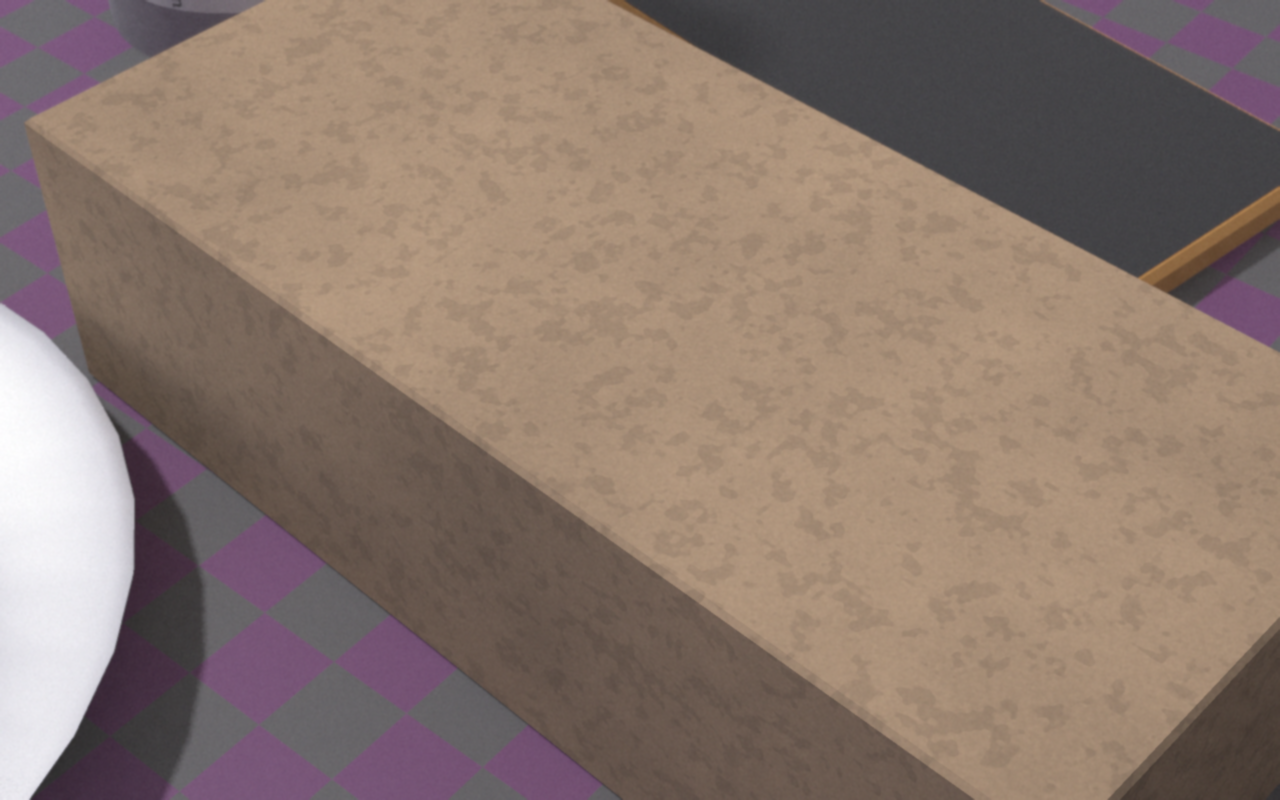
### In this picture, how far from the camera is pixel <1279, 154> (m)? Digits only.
0.393

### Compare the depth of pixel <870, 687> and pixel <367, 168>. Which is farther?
pixel <367, 168>

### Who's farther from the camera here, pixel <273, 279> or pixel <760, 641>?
pixel <273, 279>

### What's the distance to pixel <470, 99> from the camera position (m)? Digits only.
0.324

